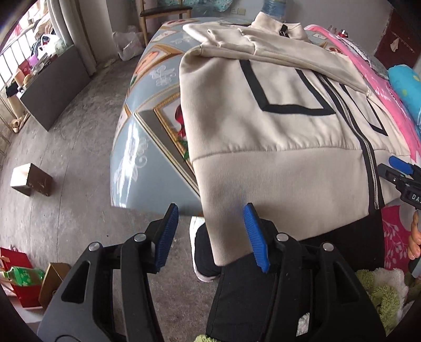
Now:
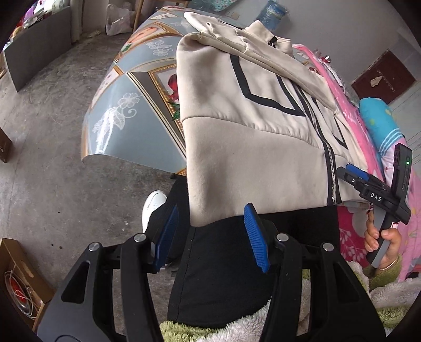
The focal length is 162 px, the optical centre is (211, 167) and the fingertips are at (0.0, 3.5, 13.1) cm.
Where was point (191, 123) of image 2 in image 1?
[200, 165]
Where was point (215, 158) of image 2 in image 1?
[230, 199]
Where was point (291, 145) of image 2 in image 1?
[321, 159]
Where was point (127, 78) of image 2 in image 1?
[135, 120]
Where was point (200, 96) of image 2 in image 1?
[206, 128]
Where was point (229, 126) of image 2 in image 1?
[243, 158]
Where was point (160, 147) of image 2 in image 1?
[175, 194]
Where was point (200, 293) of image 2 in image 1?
[231, 313]
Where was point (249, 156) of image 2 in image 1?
[271, 188]
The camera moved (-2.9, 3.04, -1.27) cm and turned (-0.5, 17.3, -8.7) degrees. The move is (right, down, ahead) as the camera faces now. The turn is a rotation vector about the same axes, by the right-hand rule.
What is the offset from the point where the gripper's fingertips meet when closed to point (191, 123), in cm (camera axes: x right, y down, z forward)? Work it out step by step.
In image 1: (200, 165)
Lens distortion: small
Without the rotation = (200, 165) rotated by (0.5, -17.3, 8.7) degrees = (149, 158)
Shift in x = 149 - 191 = -42 px
Pixels from centre = 149 - 211 = -62 px
Depth = (focal length * move right - pixels from centre * move ahead) / shift = (162 * (-2.9) - (-62) * (-1.27)) / (-42) = (-469.8 - 78.74) / (-42) = -548.54 / (-42) = 13.1 cm
Right of the camera ~ -1.7 cm
Down from the camera ~ -3.7 cm
Offset = (right, down, depth) - fingertips = (-1.7, -3.7, 13.1) - (0.0, 3.5, 13.1) = (-1.7, -7.2, 0.0) cm
Between the fingers? no
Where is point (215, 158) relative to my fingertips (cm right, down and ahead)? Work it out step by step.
In image 1: (230, 199)
Lens distortion: small
Without the rotation = (230, 199) rotated by (0.5, -17.3, 8.7) degrees = (176, 197)
Shift in x = 176 - 215 = -39 px
Pixels from centre = 176 - 211 = -35 px
Depth = (focal length * move right - pixels from centre * move ahead) / shift = (162 * (-2.9) - (-35) * (-1.27)) / (-39) = (-469.8 - 44.45) / (-39) = -514.25 / (-39) = 13.2 cm
Right of the camera = (x - centre x) * depth / focal length = (215 - 211) * 13.2 / 162 = 0.3 cm
Down from the camera = (y - centre y) * depth / focal length = (158 - 167) * 13.2 / 162 = -0.7 cm
Offset = (right, down, depth) - fingertips = (0.3, -0.7, 13.2) - (0.0, 3.5, 13.1) = (0.3, -4.2, 0.1) cm
Between the fingers? no
